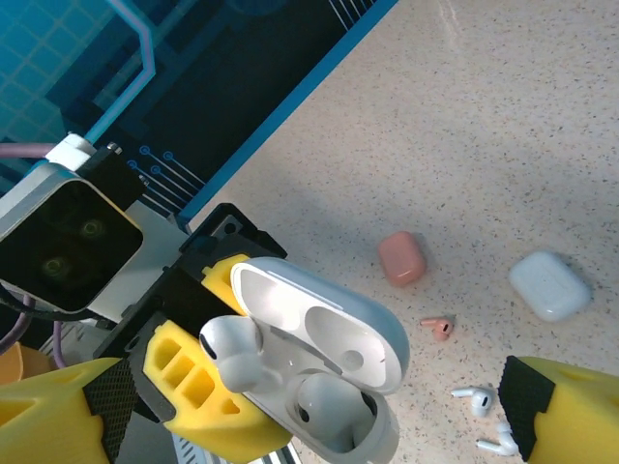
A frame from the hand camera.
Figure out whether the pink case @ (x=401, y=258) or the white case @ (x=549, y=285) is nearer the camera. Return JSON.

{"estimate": "white case"}

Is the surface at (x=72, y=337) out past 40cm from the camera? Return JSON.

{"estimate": true}

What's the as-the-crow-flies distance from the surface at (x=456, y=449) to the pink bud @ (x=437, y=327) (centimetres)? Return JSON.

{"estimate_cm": 10.1}

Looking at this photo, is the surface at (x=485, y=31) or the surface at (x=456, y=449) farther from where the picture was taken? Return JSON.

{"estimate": "surface at (x=485, y=31)"}

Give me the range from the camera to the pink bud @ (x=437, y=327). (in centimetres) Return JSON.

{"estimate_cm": 35.4}

